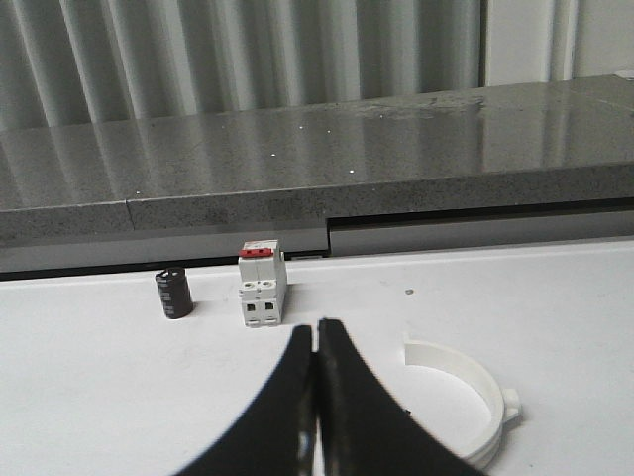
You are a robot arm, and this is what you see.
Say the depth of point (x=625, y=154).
Approx. 542 mm
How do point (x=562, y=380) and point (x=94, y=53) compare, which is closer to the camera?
Point (x=562, y=380)
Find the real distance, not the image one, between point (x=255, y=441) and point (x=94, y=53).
Approx. 1148 mm
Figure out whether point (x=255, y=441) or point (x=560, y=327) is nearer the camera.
Point (x=255, y=441)
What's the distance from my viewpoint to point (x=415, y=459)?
Approx. 63 mm
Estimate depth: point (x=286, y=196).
Approx. 554 mm
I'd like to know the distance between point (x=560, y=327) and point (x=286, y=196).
Approx. 301 mm
